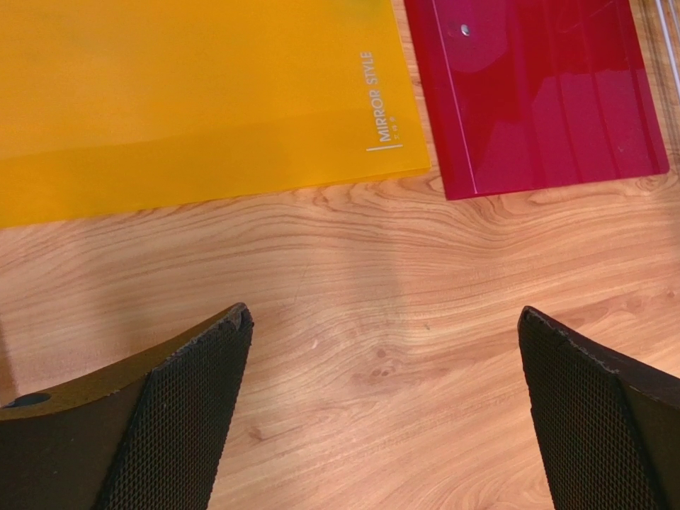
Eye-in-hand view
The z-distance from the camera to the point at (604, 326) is 32.7 cm.
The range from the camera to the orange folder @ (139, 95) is 22.9 cm.
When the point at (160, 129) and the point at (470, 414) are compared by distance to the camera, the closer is the point at (160, 129).
